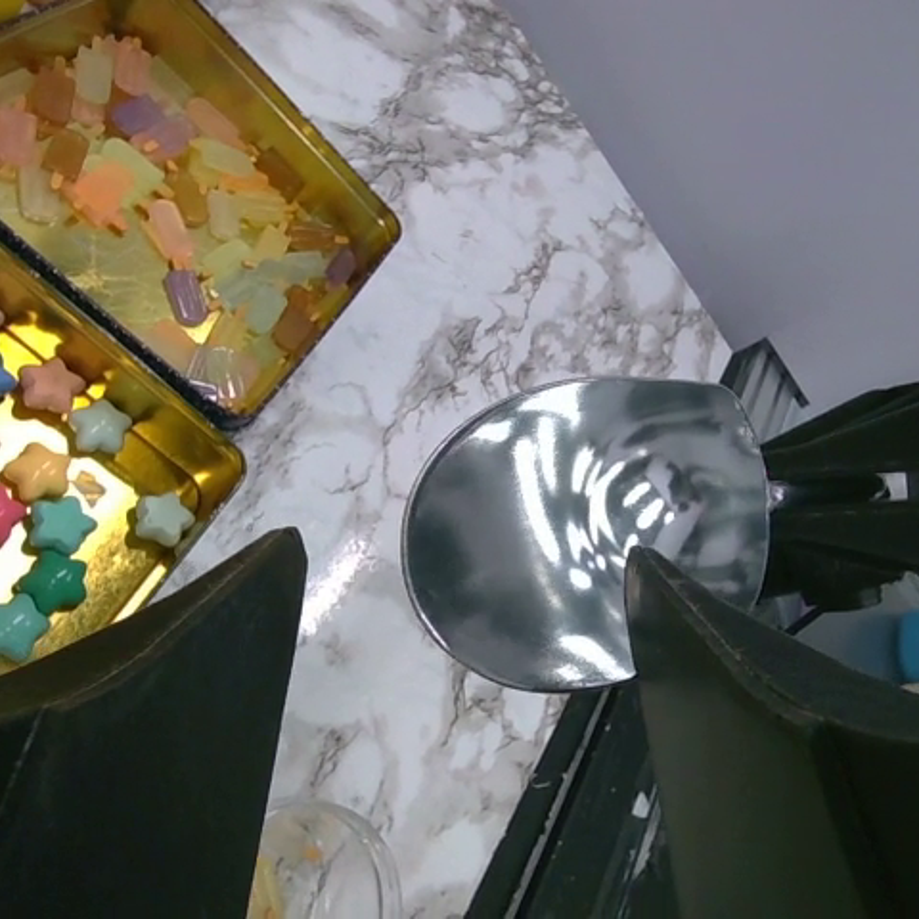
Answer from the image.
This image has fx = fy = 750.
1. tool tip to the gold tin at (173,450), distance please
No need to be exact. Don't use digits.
twenty-two centimetres
